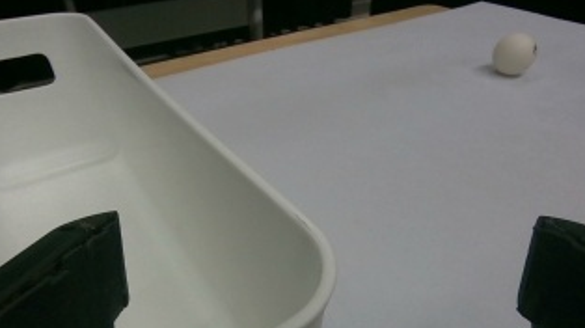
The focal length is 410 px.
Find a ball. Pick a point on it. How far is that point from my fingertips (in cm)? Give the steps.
Where the fingertips would meet: at (319, 241), depth ≈ 11.4 cm
Ball: at (513, 53), depth ≈ 39.8 cm
Ahead = object depth - fingertip depth = 39.8 - 11.4 = 28.4 cm
Right of the fingertips ≈ 21.6 cm
Down from the fingertips ≈ -16.8 cm
Total distance = √(ahead² + right² + down²) = √(28.4² + 21.6² + (-16.8)²) = 39.4 cm
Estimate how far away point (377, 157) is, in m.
0.30
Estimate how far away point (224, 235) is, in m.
0.16
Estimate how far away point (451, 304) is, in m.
0.20
